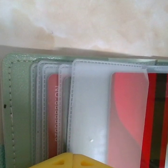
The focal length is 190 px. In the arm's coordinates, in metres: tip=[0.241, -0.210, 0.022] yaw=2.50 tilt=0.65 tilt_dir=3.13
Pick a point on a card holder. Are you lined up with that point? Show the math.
Card holder: pixel (19, 117)
Going straight down, the gripper lands at: (62, 155)
Offset right in the picture: about -0.024 m
Offset up in the picture: about 0.024 m
Picture right, in the arm's axes = (cos(yaw), sin(yaw)) = (cos(2.50), sin(2.50)) = (-0.801, 0.598)
Picture up, in the arm's axes = (-sin(yaw), cos(yaw)) = (-0.598, -0.801)
Move = offset right * picture right + offset up * picture up = -0.024 * (-0.801, 0.598) + 0.024 * (-0.598, -0.801) = (0.005, -0.034) m
Target = tip + move = (0.241, -0.210) + (0.005, -0.034) = (0.246, -0.244) m
Distance to move = sqrt(0.005^2 + (-0.034)^2) = 0.034 m
Lined up (within 0.02 m)? 0.034 >= 0.02, so no
